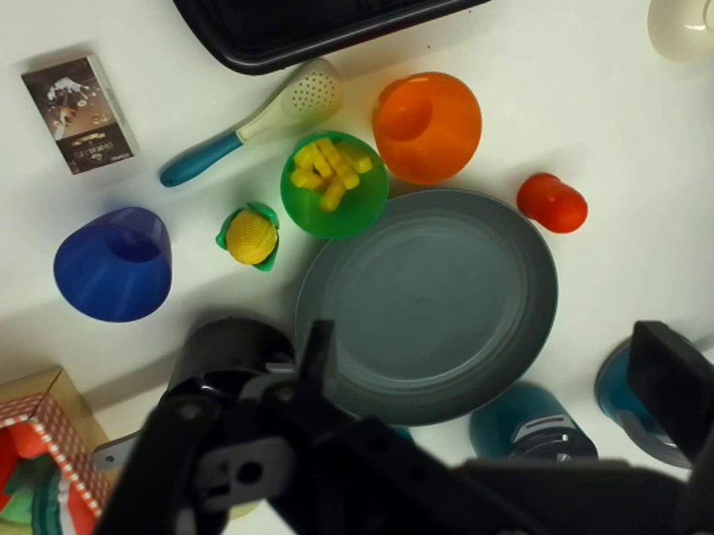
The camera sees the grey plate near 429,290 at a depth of 20.6 inches.
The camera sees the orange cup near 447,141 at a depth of 16.9 inches.
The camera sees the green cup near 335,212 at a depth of 16.9 inches.
